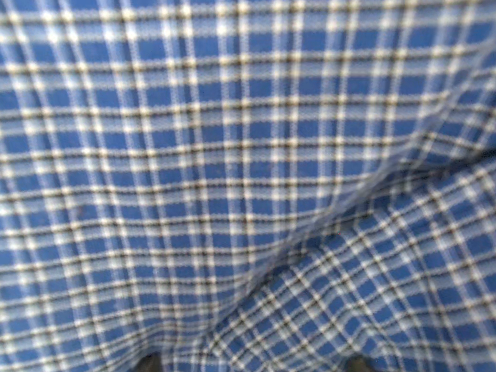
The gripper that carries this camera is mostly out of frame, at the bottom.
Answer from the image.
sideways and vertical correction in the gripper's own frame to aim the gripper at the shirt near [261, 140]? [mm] 2 mm to the right and 60 mm up.
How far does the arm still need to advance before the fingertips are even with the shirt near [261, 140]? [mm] About 17 mm.
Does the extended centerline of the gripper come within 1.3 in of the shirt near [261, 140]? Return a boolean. False
